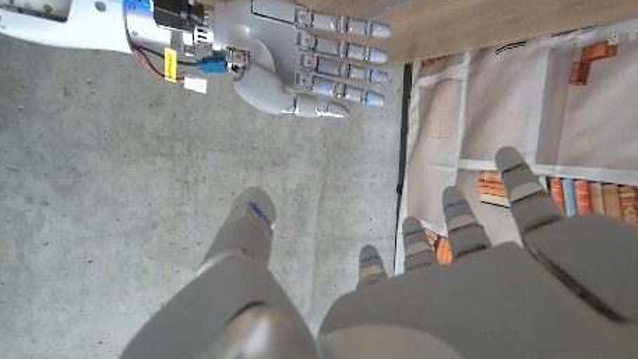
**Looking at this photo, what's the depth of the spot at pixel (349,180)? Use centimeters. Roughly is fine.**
95 centimeters

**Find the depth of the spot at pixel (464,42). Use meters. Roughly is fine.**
0.60 meters

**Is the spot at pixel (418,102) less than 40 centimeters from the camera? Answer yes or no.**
No

